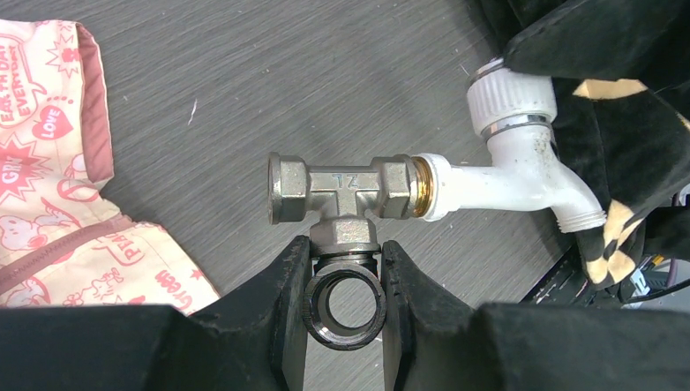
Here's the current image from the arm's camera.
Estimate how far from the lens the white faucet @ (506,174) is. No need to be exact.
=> approximately 16 cm
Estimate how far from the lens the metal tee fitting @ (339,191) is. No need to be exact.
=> approximately 13 cm
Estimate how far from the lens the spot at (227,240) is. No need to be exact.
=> approximately 35 cm
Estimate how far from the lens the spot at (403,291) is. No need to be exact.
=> approximately 9 cm
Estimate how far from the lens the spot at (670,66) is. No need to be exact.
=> approximately 16 cm
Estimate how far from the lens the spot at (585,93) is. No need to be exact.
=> approximately 39 cm
